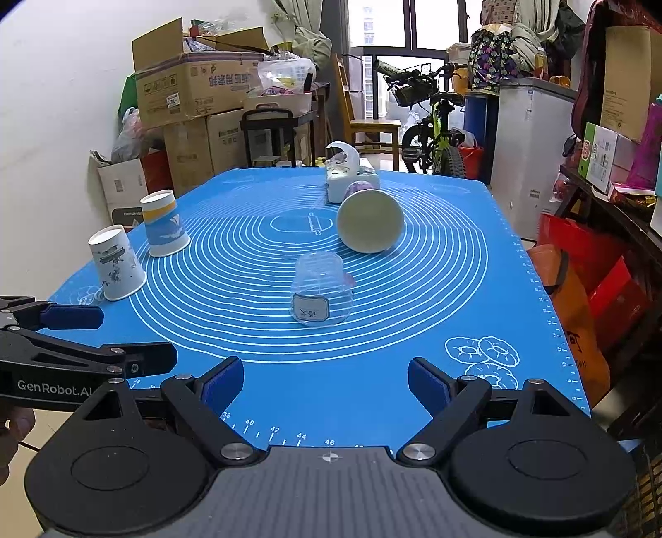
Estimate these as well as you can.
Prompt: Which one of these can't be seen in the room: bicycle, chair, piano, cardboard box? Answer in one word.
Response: Piano

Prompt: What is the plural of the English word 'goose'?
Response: Geese

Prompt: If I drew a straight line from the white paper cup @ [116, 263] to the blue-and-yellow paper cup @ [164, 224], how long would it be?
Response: Roughly 10.2 cm.

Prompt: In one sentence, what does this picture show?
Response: It shows a gripper's view of a blue-covered table with cups and a clear container on it, in a cluttered room with boxes and a bicycle.

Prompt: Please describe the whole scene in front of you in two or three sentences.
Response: A table covered with a blue mat printed with white rings holds several cups, a clear plastic container and a roll of white tape or similar material. Black gripper jaws with blue tips reach in from the near edge, and another similar gripper is at the left. Behind the table is a cluttered room with stacked cardboard boxes, a wooden chair, a bicycle and a window.

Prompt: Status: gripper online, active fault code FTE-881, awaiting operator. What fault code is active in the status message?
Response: FTE-881

